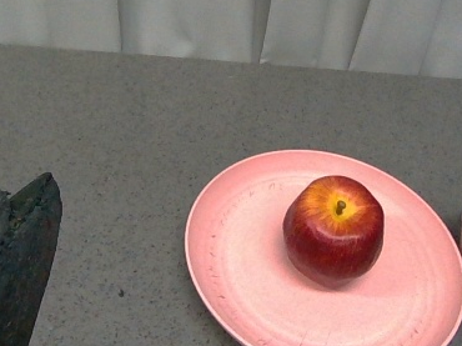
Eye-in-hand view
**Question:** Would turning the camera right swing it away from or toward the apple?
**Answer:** Toward.

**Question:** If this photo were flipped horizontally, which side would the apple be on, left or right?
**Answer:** Left.

